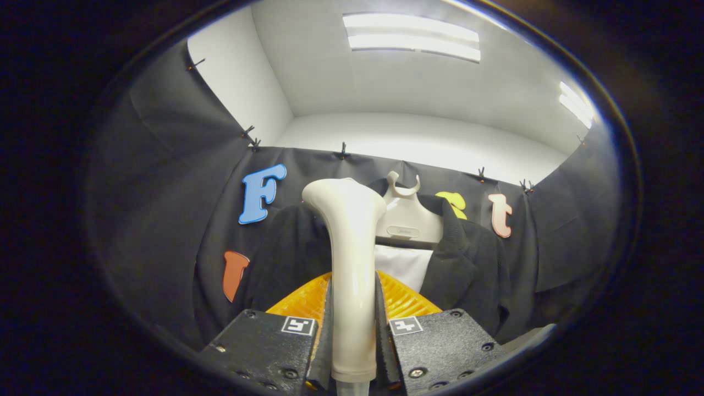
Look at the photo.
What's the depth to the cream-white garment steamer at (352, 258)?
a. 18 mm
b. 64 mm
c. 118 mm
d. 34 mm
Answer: c
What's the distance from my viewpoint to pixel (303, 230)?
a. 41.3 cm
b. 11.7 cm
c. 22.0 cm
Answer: c
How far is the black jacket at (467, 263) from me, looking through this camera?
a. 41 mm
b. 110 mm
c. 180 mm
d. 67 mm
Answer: c
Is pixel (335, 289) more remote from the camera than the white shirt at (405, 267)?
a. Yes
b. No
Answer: b
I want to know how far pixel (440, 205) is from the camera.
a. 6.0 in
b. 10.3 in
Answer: b
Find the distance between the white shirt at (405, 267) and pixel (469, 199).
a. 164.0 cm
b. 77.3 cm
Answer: b
